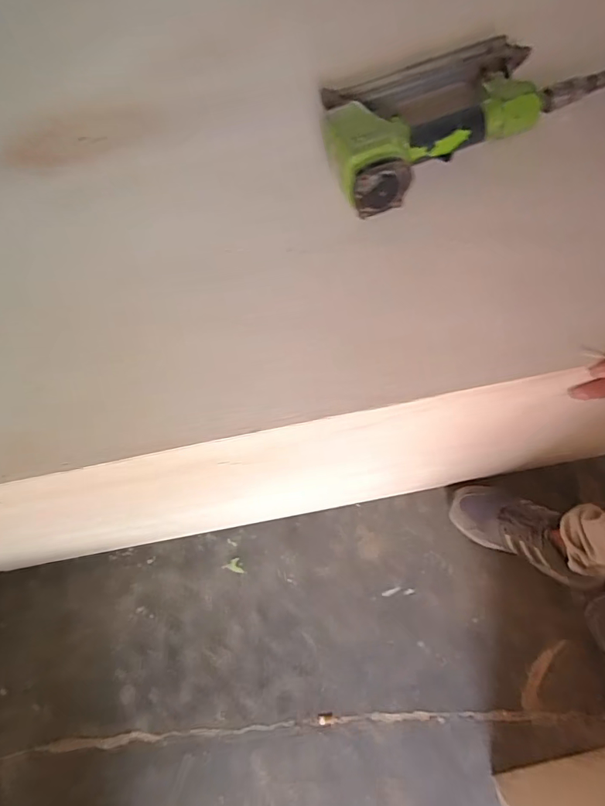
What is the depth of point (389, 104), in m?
0.41
